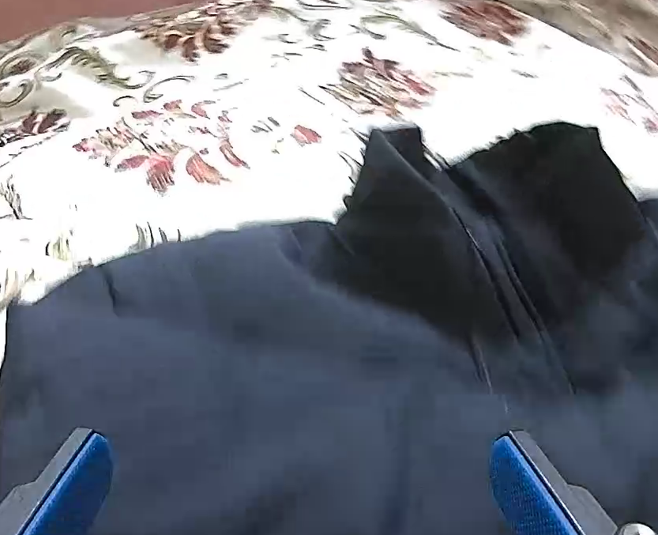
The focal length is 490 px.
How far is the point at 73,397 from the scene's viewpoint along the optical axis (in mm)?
157

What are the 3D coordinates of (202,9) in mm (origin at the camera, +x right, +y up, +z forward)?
(-174, 372, 613)

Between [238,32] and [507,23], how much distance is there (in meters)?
0.411

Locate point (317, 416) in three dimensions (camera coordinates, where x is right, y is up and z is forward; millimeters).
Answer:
(-4, -56, 179)

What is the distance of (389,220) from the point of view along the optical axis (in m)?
0.258

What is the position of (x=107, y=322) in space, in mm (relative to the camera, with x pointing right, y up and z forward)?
(-91, -22, 186)

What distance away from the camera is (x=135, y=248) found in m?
0.273

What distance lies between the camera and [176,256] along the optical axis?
229mm

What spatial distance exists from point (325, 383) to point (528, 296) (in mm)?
142

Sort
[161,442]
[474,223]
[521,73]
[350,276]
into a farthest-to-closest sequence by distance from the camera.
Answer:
[521,73] → [474,223] → [350,276] → [161,442]

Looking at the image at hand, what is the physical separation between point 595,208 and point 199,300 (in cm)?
23.2

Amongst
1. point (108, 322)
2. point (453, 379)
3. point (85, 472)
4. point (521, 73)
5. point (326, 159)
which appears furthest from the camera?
point (521, 73)

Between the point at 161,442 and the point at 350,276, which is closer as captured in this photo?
the point at 161,442

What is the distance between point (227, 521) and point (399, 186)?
0.188 m

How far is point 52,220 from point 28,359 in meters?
0.147

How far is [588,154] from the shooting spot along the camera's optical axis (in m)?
0.264

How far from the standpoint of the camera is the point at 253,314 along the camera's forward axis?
0.695 feet

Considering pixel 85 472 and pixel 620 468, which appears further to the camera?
pixel 620 468

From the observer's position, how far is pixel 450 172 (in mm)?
346

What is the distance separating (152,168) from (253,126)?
92mm

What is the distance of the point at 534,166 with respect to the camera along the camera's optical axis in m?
0.285

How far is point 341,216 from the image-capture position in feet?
0.878

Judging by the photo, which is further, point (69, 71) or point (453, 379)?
point (69, 71)
